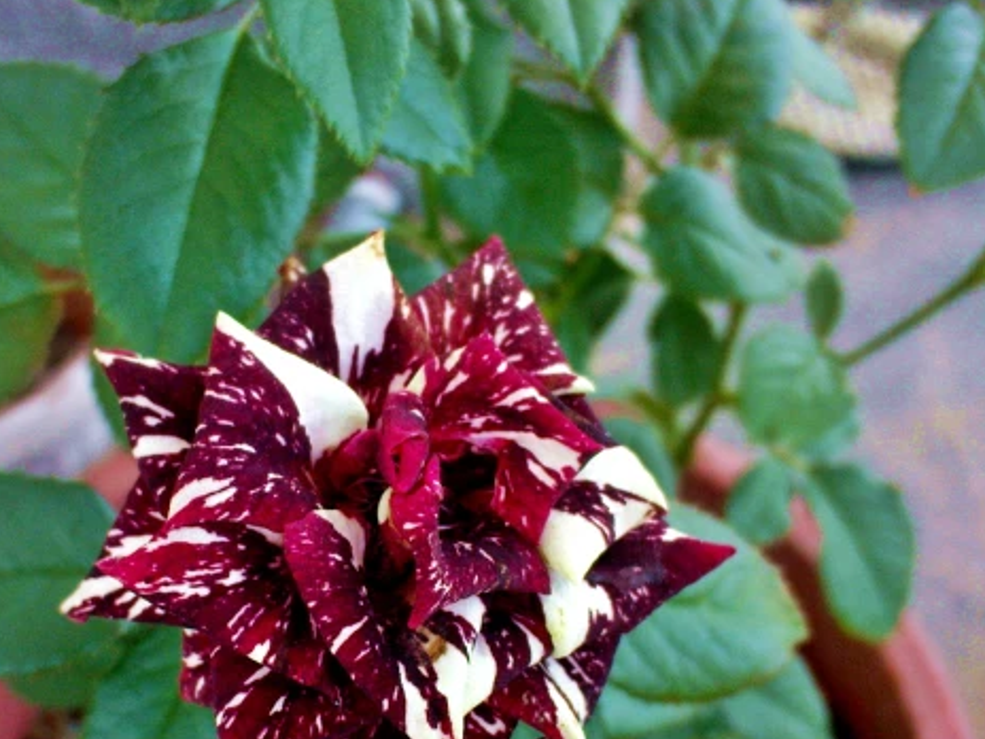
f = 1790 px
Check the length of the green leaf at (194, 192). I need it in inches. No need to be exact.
2 inches
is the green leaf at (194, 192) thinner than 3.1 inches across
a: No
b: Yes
b
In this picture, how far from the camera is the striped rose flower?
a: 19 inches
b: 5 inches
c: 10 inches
c
